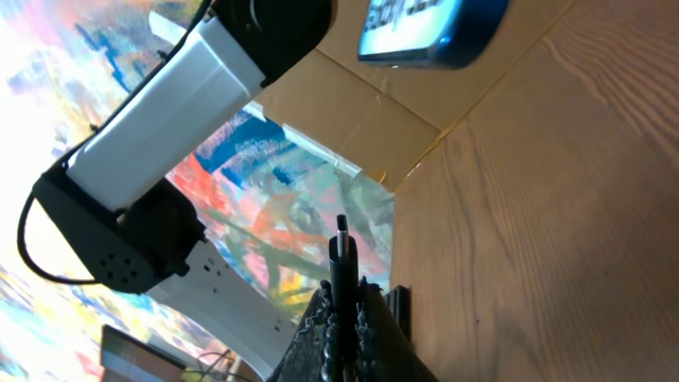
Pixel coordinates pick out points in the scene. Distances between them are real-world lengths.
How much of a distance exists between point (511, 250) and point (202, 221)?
0.988m

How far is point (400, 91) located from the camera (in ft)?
2.558

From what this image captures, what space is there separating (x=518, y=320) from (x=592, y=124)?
0.259m

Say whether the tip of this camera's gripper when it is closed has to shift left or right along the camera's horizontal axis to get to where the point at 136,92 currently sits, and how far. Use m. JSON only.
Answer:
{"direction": "left", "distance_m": 0.138}

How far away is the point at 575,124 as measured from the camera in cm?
45.0

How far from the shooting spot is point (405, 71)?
0.751 m

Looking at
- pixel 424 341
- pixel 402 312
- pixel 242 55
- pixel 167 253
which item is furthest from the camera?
pixel 402 312

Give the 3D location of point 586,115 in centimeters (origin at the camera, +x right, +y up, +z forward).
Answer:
(32.5, 9.7, 44.4)

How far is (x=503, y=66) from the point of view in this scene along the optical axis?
2.307ft

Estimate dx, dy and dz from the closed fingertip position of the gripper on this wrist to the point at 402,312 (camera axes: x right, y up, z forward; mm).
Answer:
(110, -168, 472)

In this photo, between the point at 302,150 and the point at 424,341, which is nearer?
the point at 424,341

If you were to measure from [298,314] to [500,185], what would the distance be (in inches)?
42.11

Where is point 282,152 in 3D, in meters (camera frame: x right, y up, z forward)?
(-0.146, 0.102, 0.942)

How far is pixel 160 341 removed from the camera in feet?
5.224

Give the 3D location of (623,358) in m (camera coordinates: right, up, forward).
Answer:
(0.228, -0.134, 0.271)

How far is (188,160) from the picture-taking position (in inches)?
40.06

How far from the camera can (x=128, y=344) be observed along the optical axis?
1522 millimetres

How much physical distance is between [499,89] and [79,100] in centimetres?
107.8

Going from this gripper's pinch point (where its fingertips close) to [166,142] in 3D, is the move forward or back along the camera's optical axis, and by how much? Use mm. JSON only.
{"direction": "forward", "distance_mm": 151}

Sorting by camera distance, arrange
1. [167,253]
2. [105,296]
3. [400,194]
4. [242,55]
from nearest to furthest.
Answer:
[242,55], [167,253], [400,194], [105,296]

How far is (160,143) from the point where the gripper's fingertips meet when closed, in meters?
0.208

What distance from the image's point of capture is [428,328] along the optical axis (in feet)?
1.660

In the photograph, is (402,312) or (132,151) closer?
(132,151)

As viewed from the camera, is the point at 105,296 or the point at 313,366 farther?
the point at 105,296

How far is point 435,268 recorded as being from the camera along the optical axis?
0.569 meters

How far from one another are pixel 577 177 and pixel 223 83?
405mm

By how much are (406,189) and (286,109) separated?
14.07 inches
